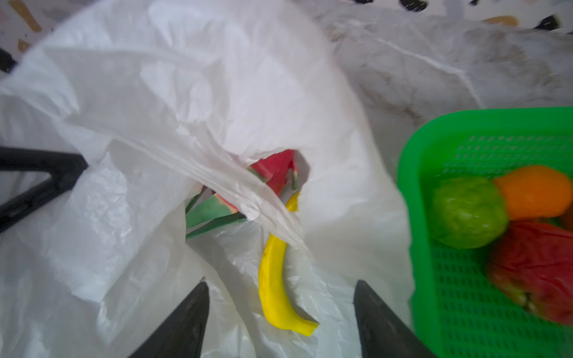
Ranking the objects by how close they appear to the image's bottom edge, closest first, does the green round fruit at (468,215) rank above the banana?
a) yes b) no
b
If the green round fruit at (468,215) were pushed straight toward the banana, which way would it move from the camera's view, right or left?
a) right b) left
b
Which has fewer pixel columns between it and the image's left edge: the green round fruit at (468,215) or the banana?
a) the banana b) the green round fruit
a
